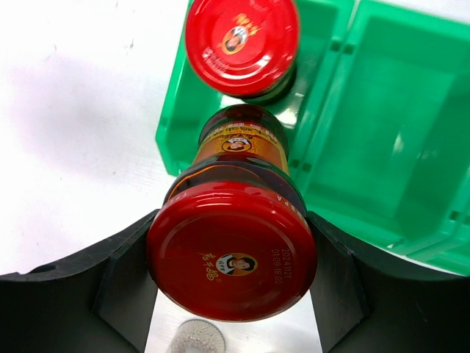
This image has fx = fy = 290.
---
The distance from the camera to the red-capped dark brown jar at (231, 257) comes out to 0.107m.
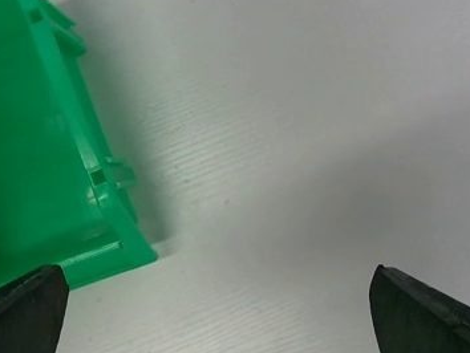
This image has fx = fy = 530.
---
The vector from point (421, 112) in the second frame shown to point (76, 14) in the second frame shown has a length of 0.232m.
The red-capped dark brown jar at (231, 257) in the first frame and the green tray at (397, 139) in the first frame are 0.240m apart.
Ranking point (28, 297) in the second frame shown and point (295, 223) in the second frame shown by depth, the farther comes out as point (295, 223) in the second frame shown.
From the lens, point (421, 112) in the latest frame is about 0.339m away.
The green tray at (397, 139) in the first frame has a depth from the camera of 0.276m.
